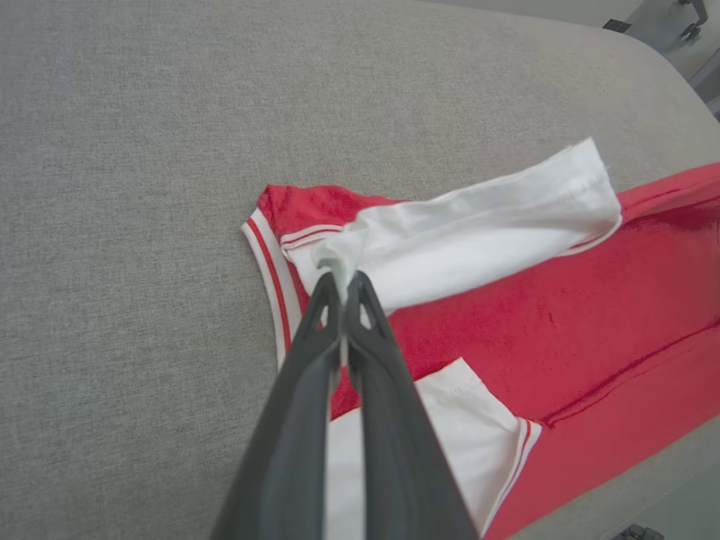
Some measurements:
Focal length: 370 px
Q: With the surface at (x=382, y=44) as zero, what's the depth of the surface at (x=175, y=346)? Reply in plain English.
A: Close to -5.4 inches.
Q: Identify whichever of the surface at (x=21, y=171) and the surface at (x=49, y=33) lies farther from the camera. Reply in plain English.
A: The surface at (x=49, y=33) is more distant.
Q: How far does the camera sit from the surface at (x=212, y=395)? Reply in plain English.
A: 6.9 inches from the camera.
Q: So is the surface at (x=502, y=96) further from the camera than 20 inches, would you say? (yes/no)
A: no
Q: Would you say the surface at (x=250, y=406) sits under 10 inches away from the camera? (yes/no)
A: yes
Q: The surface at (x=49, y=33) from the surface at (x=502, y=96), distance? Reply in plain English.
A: About 13.8 inches apart.
